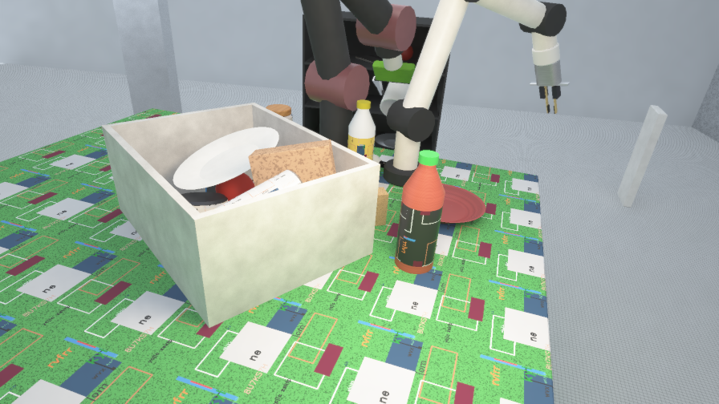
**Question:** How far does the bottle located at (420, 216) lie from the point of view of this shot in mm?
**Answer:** 679 millimeters

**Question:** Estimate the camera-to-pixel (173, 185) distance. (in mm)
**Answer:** 897 millimeters

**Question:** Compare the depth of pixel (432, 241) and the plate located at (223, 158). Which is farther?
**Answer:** the plate located at (223, 158)

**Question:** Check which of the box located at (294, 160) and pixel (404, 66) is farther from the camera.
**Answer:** pixel (404, 66)

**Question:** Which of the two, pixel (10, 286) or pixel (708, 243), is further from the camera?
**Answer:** pixel (708, 243)

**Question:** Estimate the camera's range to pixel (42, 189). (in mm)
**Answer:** 908 millimeters

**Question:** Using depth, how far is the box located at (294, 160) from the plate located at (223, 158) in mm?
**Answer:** 210 millimeters

